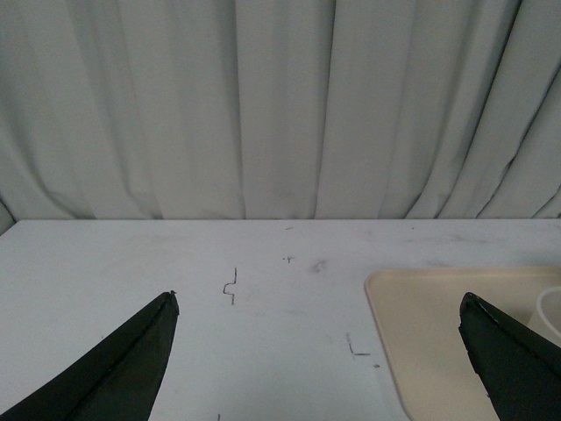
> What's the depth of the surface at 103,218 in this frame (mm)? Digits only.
610
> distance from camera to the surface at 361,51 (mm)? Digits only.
435
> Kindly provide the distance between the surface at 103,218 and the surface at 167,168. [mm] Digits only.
173
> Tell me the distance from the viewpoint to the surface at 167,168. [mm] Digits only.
537
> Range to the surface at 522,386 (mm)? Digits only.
77
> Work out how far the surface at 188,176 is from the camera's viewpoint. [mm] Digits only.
548
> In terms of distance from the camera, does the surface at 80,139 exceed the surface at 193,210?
No.
